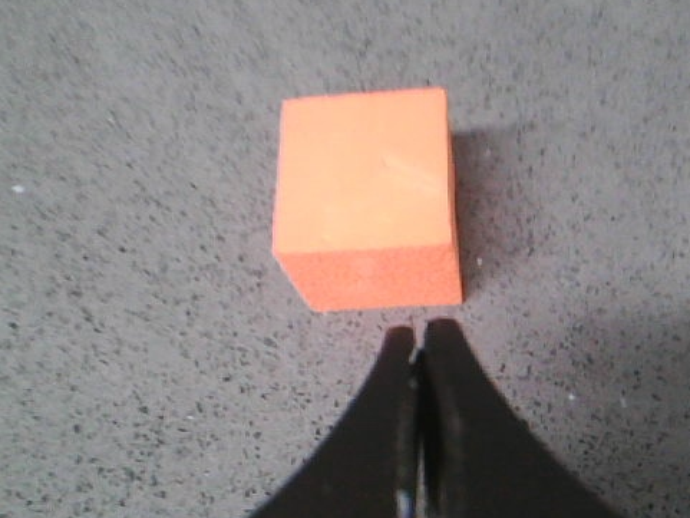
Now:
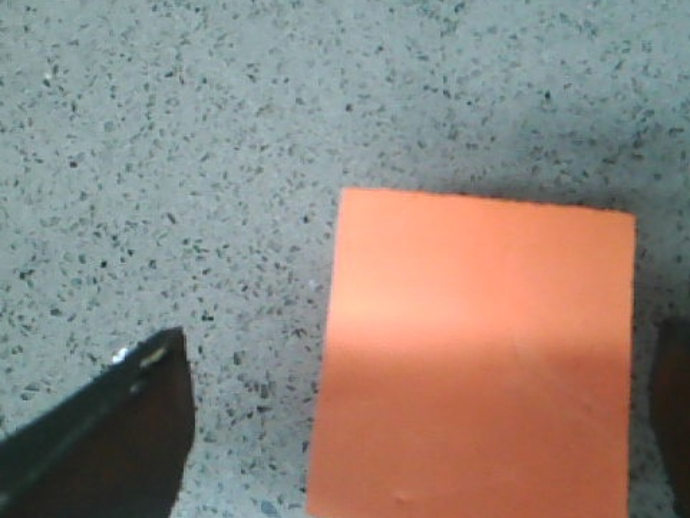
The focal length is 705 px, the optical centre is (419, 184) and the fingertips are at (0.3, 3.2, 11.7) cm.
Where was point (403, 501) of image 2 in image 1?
[327, 239]
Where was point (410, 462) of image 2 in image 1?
[329, 220]
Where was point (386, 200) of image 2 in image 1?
[308, 102]
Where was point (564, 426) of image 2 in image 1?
[413, 189]
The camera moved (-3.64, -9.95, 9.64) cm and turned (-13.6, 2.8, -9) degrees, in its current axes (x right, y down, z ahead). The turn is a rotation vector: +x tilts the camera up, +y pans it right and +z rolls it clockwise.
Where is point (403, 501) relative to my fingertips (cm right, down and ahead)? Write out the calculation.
Match in image 1: (327, 239)
Lens distortion: small
With the camera's turn undone = (327, 239) rotated by (13.6, -2.8, 9) degrees = (296, 53)
Parallax in y = 53 - 501 = -448 px
Pixels from centre = 53 - 184 = -131 px
Depth = (focal length * move down - pixels from centre * move ahead) / parallax = (705 * (-9.95) - (-131) * 9.64) / (-448) = (-7014.75 - (-1262.84)) / (-448) = -5751.91 / (-448) = 12.8 cm
Right of the camera = (x - centre x) * depth / focal length = (403 - 419) * 12.8 / 705 = -0.3 cm
Down from the camera = (y - centre y) * depth / focal length = (501 - 184) * 12.8 / 705 = 5.8 cm
Offset = (right, down, depth) - fingertips = (-0.3, 5.8, 12.8) - (0.3, 3.2, 11.7) = (-0.6, 2.6, 1.1) cm
Is that point where the fingertips would close? no
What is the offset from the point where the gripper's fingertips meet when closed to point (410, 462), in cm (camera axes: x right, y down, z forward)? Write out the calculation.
Match in image 1: (329, 220)
Lens distortion: small
With the camera's turn undone = (329, 220) rotated by (13.6, -2.8, 9) degrees = (300, 34)
Parallax in y = 34 - 462 = -428 px
Pixels from centre = 34 - 184 = -150 px
Depth = (focal length * move down - pixels from centre * move ahead) / parallax = (705 * (-9.95) - (-150) * 9.64) / (-428) = (-7014.75 - (-1446)) / (-428) = -5568.75 / (-428) = 13.0 cm
Right of the camera = (x - centre x) * depth / focal length = (410 - 419) * 13.0 / 705 = -0.2 cm
Down from the camera = (y - centre y) * depth / focal length = (462 - 184) * 13.0 / 705 = 5.1 cm
Offset = (right, down, depth) - fingertips = (-0.2, 5.1, 13.0) - (0.3, 3.2, 11.7) = (-0.5, 1.9, 1.3) cm
Is that point where the fingertips would close? no
